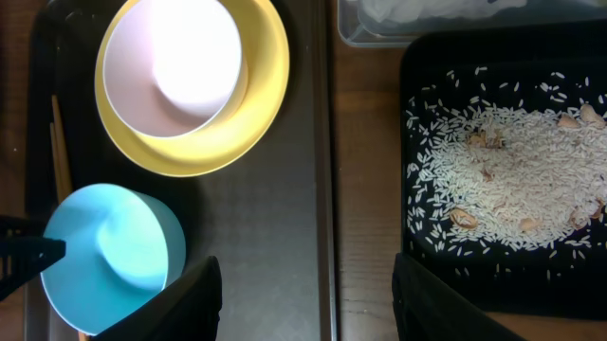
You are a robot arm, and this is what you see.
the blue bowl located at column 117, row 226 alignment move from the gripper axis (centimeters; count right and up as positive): -17.6, -9.9
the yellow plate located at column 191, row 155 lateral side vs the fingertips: left
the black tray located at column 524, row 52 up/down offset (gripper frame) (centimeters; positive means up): +5.6
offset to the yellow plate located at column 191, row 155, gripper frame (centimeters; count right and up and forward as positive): -10.1, -3.4, +18.7
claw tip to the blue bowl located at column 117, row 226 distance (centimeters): 26.3
